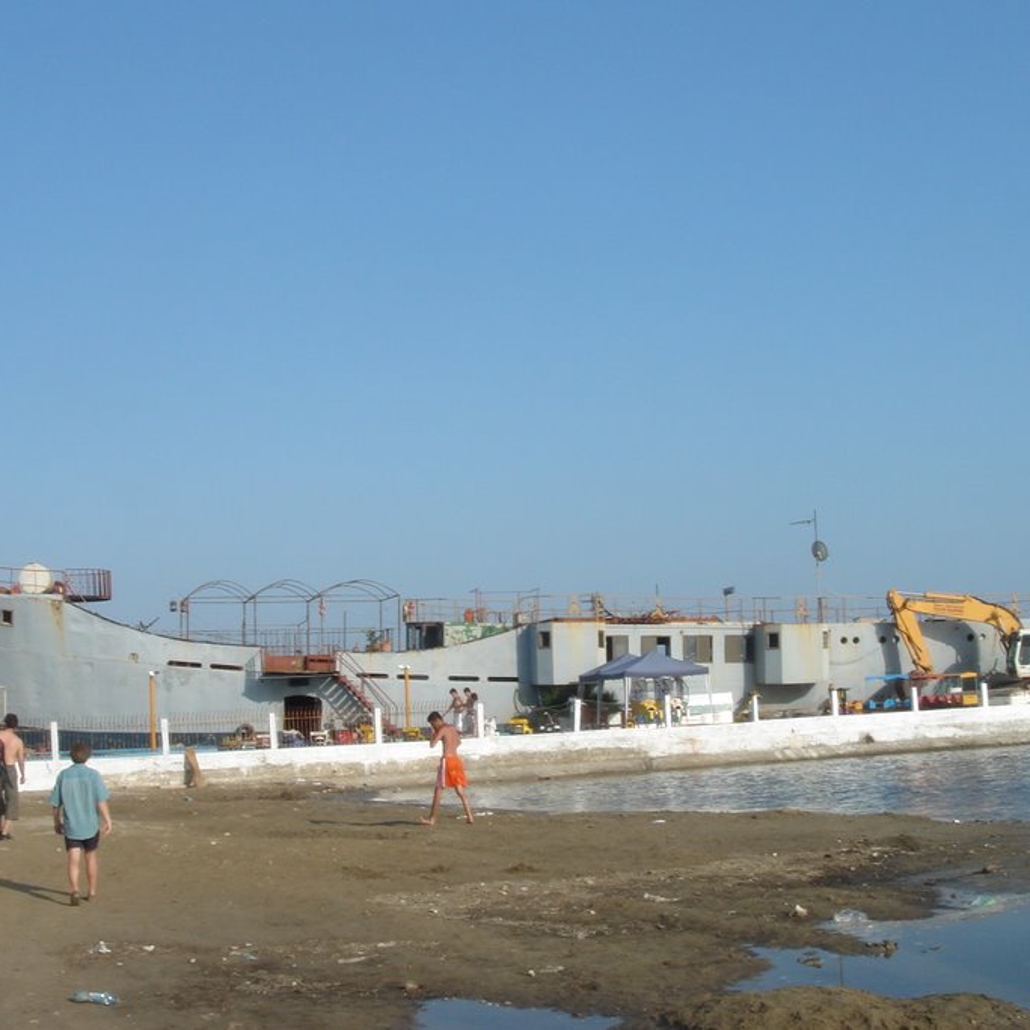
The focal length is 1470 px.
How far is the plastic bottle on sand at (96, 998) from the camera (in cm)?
935.2
